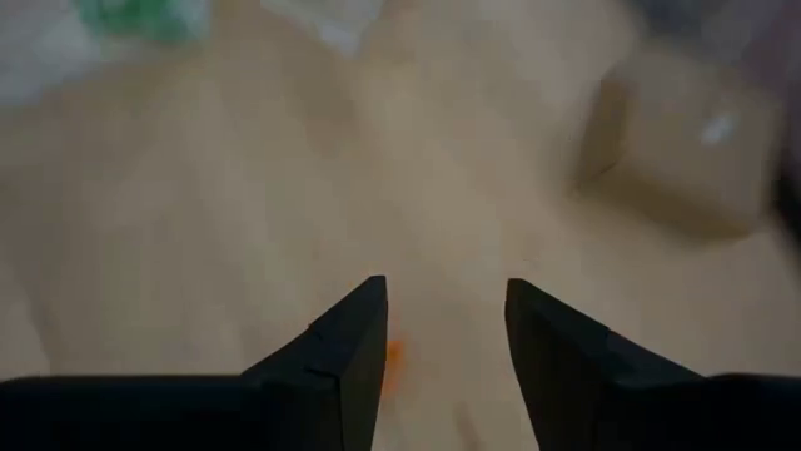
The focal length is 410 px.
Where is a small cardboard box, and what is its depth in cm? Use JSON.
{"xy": [682, 135], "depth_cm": 26.3}
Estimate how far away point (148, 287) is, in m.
0.223
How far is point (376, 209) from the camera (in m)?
0.261
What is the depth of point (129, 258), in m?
0.224
